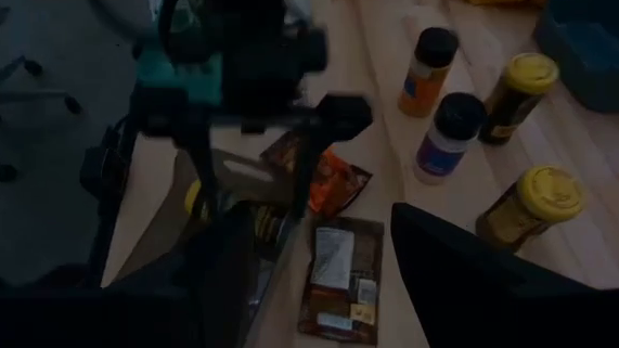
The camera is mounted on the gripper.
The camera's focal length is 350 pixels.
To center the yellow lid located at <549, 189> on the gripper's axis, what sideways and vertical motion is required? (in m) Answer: It's 0.199 meters right and 0.072 meters down in the gripper's frame.
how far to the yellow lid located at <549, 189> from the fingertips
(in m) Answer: I'd put it at 0.270 meters.
